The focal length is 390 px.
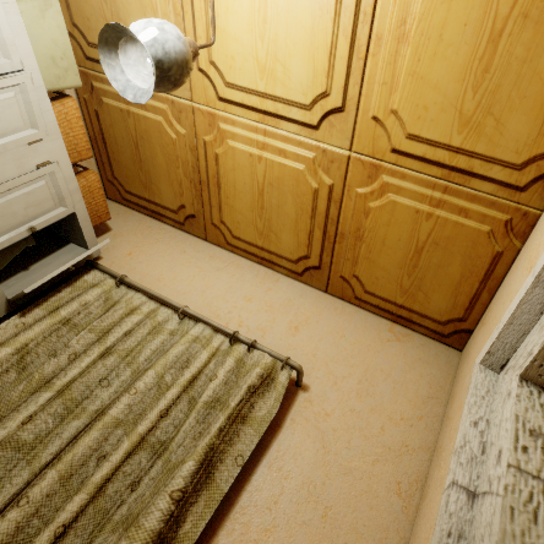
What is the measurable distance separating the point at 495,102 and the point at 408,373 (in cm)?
119

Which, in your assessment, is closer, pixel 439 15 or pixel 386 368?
pixel 439 15

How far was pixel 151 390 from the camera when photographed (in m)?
1.63

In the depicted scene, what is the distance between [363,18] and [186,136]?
108 cm

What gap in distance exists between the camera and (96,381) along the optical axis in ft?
5.35

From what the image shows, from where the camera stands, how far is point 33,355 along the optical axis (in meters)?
1.76

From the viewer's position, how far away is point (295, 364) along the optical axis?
5.46 ft

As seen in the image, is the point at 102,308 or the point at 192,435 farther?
the point at 102,308

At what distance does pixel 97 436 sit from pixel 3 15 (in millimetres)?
1536

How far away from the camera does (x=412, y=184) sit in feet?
5.08

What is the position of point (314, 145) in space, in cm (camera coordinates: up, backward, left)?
(55, -170, -19)

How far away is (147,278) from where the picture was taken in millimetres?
2235

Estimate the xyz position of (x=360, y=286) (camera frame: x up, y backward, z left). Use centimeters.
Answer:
(-7, -201, -47)

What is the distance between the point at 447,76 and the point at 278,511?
1606 millimetres

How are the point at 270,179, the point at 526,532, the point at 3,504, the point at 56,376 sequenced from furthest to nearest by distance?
the point at 270,179
the point at 56,376
the point at 3,504
the point at 526,532

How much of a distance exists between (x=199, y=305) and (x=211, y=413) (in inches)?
27.7

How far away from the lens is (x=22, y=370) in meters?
1.73

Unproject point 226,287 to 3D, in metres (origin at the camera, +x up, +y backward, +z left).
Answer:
(-0.09, -2.20, 0.24)

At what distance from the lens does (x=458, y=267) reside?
64.6 inches

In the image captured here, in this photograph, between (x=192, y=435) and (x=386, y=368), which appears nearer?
(x=192, y=435)

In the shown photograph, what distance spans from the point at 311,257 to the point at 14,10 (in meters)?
1.54

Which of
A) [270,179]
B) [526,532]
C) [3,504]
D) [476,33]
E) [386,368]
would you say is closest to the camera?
[526,532]

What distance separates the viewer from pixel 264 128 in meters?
1.79
